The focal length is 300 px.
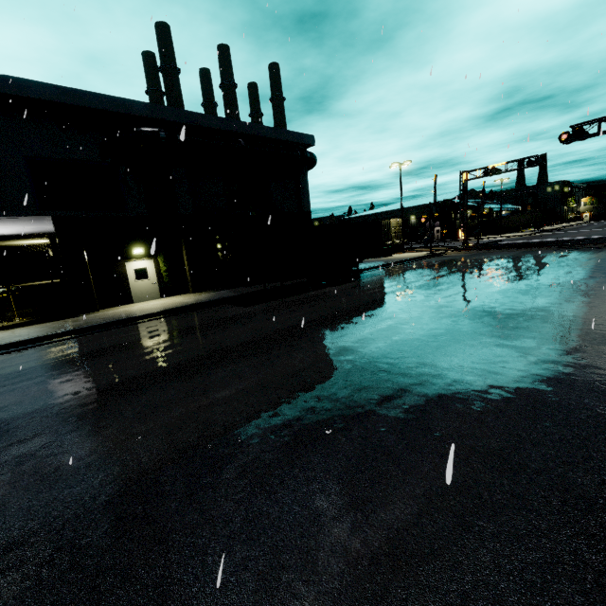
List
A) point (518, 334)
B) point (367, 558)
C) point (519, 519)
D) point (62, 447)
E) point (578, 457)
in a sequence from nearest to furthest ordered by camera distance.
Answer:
1. point (367, 558)
2. point (519, 519)
3. point (578, 457)
4. point (62, 447)
5. point (518, 334)

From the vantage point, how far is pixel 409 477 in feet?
11.0

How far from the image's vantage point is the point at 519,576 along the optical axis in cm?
231

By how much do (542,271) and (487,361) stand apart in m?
13.0

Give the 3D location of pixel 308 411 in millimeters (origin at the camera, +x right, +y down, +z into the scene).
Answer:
(84, 1747, 4883)

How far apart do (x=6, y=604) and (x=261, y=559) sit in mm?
2108

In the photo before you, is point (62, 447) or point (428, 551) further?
point (62, 447)

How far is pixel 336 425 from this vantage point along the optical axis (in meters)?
4.43

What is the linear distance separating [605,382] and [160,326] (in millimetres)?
12895

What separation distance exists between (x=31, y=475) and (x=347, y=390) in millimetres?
4694

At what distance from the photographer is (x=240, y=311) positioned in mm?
13320

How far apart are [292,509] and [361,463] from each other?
3.25 feet

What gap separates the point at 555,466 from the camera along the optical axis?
10.8ft

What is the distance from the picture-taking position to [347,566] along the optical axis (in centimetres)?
251

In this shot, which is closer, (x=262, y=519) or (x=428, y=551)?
(x=428, y=551)

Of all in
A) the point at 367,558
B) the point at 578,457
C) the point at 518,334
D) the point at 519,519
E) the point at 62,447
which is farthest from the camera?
the point at 518,334

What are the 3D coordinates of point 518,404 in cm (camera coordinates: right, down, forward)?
(317, 150, 446)

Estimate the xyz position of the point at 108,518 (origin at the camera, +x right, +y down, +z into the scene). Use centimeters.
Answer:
(-208, 230, 324)

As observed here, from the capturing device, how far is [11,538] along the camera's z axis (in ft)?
10.2

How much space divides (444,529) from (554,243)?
3327 cm

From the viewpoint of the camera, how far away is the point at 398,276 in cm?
1930

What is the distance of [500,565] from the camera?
2395mm
